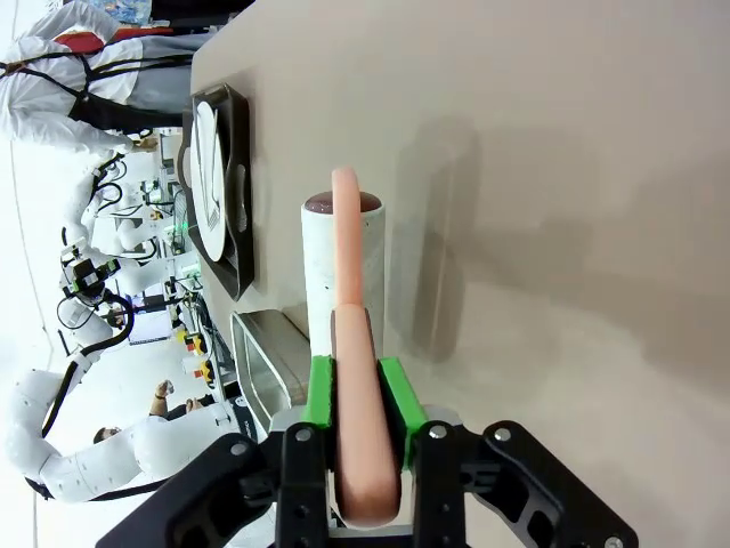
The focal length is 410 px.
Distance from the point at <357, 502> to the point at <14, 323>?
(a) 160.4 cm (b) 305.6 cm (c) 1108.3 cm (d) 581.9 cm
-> (d) 581.9 cm
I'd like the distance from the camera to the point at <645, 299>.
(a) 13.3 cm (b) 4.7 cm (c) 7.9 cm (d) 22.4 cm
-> (a) 13.3 cm
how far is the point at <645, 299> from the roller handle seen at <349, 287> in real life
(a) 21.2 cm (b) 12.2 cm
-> (b) 12.2 cm
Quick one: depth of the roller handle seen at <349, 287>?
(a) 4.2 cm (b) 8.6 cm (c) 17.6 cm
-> (c) 17.6 cm
